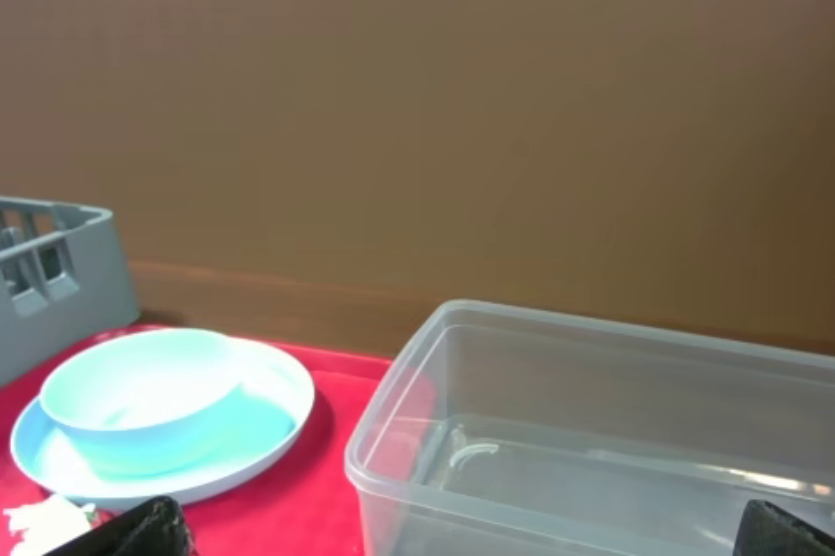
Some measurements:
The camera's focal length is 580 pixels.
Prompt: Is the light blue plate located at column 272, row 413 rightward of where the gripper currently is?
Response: no

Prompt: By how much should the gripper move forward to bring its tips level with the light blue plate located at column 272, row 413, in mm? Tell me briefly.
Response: 262 mm ahead.

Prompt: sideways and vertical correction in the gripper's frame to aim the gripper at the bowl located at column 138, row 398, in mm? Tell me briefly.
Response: Move the gripper 235 mm left and 154 mm down.

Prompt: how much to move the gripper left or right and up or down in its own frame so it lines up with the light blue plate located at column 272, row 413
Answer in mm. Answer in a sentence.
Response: It's 133 mm left and 157 mm down in the gripper's frame.

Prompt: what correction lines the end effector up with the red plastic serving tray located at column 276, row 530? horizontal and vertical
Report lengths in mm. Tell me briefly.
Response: 105 mm left and 172 mm down, then it's aligned.

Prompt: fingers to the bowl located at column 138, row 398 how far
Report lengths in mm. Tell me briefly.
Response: approx 394 mm

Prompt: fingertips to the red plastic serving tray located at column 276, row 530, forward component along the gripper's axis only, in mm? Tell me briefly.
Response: 169 mm in the pointing direction.

